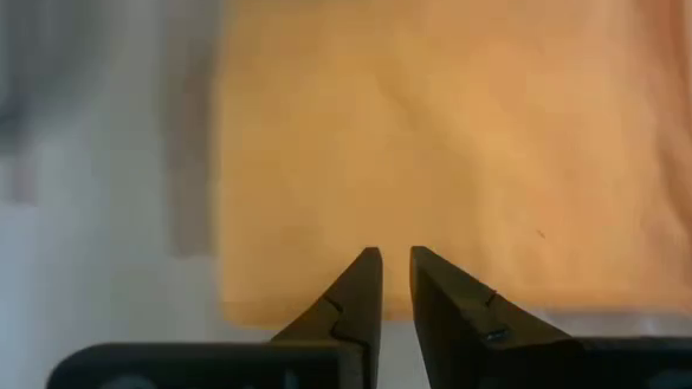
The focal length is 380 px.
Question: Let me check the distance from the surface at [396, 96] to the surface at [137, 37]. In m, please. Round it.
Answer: 0.10

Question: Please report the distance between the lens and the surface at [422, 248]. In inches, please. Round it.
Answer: 4

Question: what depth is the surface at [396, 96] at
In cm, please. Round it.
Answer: 14

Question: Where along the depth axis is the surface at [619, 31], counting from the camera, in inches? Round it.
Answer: 6

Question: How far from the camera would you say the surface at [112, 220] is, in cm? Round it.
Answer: 13

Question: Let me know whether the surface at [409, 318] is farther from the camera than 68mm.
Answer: yep

